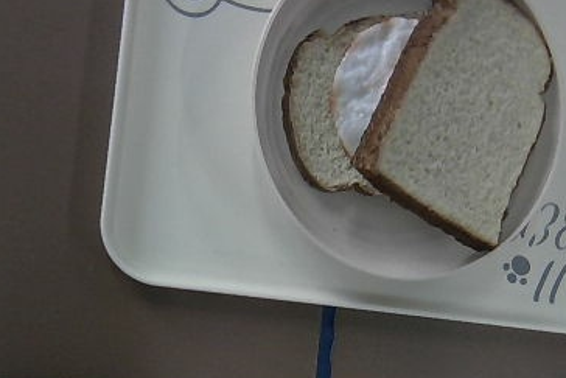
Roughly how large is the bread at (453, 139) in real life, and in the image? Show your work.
Physical size ≈ 12.3 cm
Opposite edges: (419, 213), (516, 6)
Apparent size = √((516 − 419)² + (213 − 6)²) = 229 px
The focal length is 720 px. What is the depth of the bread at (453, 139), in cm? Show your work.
Depth = focal length × physical size / apparent size = 720 × 12.3 / 229 = 38.7 cm
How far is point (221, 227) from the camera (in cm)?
41.9
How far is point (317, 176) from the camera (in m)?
0.415
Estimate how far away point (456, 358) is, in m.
0.466
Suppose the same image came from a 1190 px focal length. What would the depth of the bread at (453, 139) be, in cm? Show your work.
Depth = focal length × physical size / apparent size = 1190 × 12.3 / 229 = 63.9 cm
